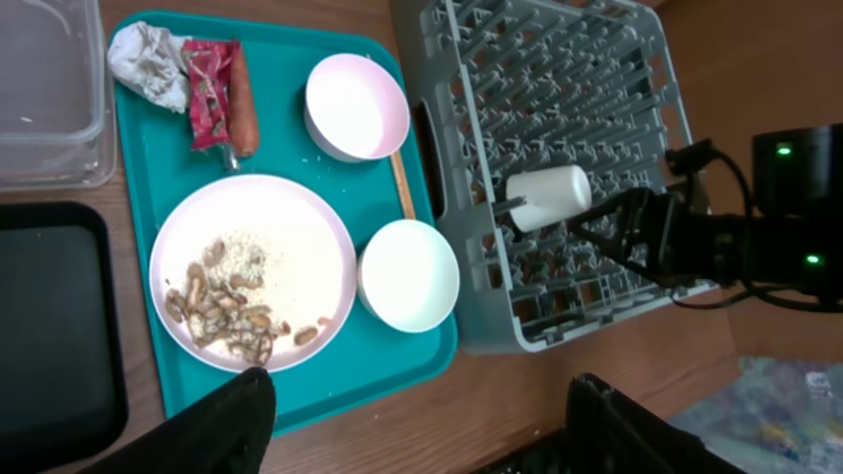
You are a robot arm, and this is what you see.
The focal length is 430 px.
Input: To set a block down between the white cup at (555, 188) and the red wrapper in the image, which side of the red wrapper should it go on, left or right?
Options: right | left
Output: right
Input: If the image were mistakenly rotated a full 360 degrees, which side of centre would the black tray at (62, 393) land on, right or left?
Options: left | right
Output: left
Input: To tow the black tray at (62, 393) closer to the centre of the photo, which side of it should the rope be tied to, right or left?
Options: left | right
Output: right
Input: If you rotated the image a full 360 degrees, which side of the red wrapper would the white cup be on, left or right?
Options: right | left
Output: right
